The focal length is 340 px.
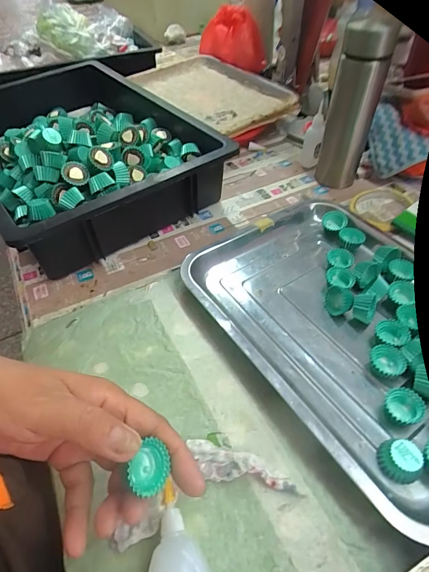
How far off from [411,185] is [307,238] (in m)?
0.227

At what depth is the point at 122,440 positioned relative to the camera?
20.4 cm

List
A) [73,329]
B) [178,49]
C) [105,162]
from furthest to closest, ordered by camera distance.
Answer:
1. [178,49]
2. [105,162]
3. [73,329]

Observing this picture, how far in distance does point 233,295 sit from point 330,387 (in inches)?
5.67

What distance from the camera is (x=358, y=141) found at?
20.12 inches

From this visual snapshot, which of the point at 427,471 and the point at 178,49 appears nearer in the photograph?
the point at 427,471

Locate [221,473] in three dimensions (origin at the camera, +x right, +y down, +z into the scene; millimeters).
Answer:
(5, 150, 276)

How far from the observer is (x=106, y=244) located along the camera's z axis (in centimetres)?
57.6

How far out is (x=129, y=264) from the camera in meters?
0.449

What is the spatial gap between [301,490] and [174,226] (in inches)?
14.02

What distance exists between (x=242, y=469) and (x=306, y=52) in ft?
2.491

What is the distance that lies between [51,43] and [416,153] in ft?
2.492

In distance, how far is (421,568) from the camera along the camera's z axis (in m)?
0.222

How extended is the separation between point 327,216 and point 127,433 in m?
0.391

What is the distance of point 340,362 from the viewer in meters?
0.347

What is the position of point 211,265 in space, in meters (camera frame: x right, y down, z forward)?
(-0.004, -0.025, 0.426)

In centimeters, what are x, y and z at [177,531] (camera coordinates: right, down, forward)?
(-2.6, 17.2, 24.0)

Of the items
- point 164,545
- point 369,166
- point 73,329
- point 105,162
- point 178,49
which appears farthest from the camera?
point 178,49

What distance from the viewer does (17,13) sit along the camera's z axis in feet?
5.652

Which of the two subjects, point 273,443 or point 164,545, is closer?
point 164,545

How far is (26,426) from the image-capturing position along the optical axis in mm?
198

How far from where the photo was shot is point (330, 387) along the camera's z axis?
0.326m

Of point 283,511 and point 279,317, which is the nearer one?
point 283,511
